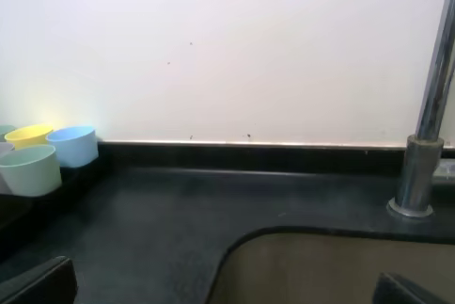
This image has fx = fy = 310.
Input: Sweeping a sheet leftward across the whole view, which ends up covered first: the mint cup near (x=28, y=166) or the faucet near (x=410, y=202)?
Options: the faucet | the mint cup
Output: the faucet
Input: Which one, the mint cup or the faucet, is not the rightmost of the two?
Options: the faucet | the mint cup
Output: the mint cup
